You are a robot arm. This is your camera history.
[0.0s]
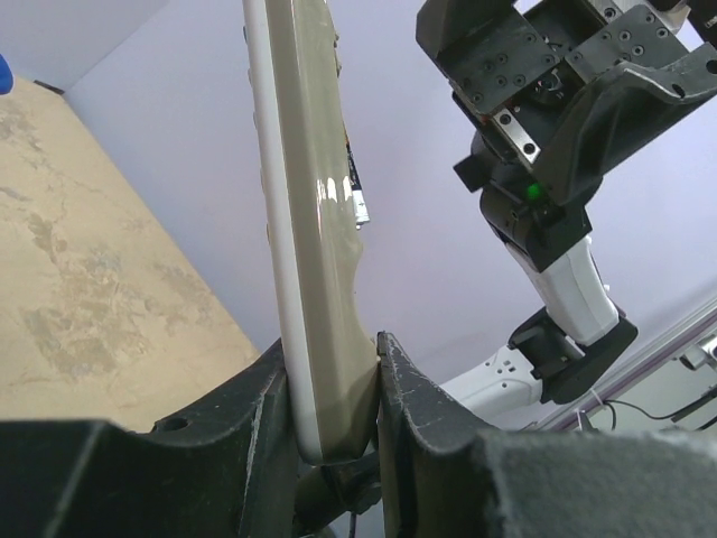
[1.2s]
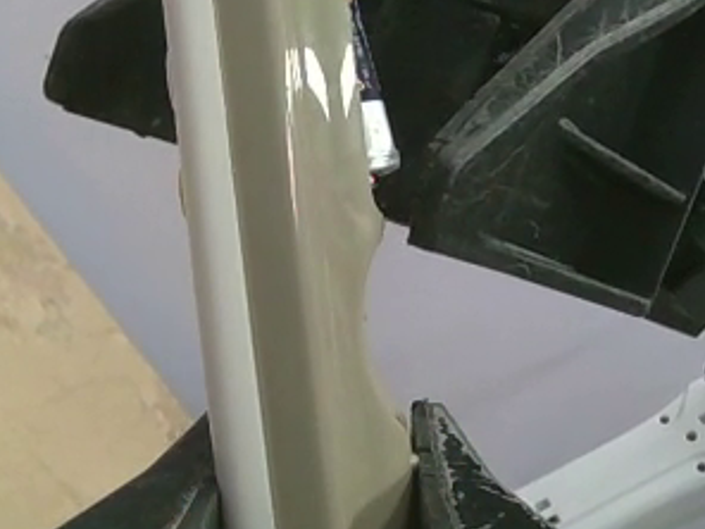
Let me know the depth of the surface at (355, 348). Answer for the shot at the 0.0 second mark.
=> Roughly 4.2 inches.
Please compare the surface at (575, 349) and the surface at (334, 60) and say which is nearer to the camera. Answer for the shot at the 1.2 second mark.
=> The surface at (334, 60).
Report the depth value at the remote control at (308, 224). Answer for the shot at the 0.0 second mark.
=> Roughly 4.0 inches.
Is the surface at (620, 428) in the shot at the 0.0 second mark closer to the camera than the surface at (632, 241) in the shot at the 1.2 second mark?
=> No.
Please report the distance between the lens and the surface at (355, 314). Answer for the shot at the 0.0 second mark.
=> Roughly 4.3 inches.
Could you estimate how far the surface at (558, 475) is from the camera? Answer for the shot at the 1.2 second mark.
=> Roughly 20.7 inches.
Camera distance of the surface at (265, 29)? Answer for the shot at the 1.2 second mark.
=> Roughly 4.1 inches.
